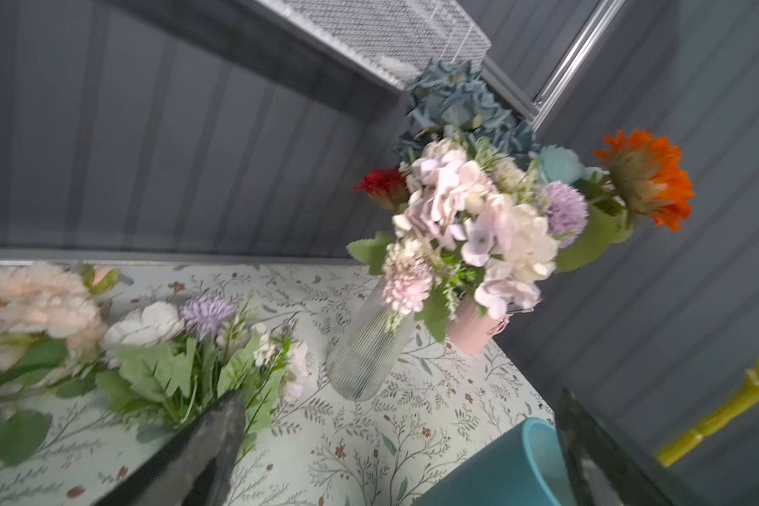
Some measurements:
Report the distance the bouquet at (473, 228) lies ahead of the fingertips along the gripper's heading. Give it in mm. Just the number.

154

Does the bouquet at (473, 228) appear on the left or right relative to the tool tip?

right

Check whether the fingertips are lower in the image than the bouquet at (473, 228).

yes

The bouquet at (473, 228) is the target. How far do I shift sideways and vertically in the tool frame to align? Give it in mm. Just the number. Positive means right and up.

[59, -24]

